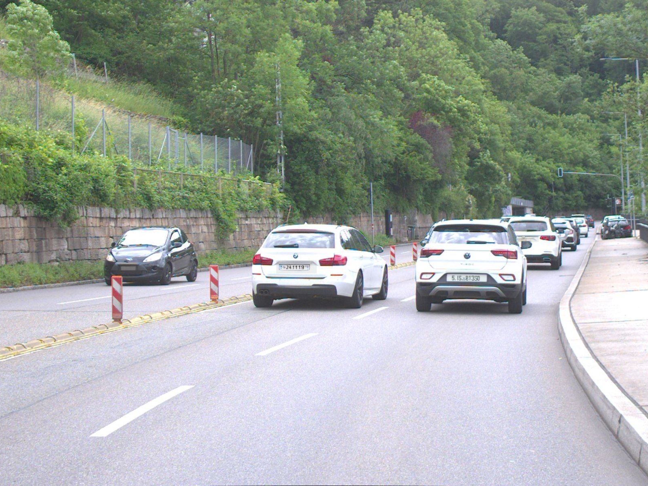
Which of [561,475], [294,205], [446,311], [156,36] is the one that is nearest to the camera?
[561,475]

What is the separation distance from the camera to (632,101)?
56.5m

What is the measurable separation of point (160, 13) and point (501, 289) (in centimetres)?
5505

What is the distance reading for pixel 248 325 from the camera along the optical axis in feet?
66.7

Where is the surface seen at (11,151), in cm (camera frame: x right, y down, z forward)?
(-744, -217, 3301)

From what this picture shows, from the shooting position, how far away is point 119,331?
18.9 m

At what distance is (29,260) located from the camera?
33.1 m

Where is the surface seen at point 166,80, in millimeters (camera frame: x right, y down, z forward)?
(-7939, -8137, 69784)

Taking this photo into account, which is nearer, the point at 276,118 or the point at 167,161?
the point at 167,161

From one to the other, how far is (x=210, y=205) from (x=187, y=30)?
1983cm

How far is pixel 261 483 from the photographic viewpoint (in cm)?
826

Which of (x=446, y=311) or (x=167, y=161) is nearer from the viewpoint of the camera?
(x=446, y=311)

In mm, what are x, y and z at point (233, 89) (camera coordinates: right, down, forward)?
(-4094, -6935, 63078)

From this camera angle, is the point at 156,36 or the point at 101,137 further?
the point at 156,36

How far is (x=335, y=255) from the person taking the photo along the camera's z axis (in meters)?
22.7

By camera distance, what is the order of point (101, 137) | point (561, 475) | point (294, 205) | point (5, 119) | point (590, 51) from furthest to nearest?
point (294, 205) → point (590, 51) → point (101, 137) → point (5, 119) → point (561, 475)

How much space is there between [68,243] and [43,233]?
5.01 feet

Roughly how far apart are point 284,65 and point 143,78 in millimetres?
8033

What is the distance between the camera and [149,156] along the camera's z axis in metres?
47.1

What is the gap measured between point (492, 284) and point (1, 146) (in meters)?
15.7

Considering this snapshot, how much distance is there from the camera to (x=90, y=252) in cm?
3667

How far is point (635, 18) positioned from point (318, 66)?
1310 inches

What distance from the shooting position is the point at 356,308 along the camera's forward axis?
76.8ft
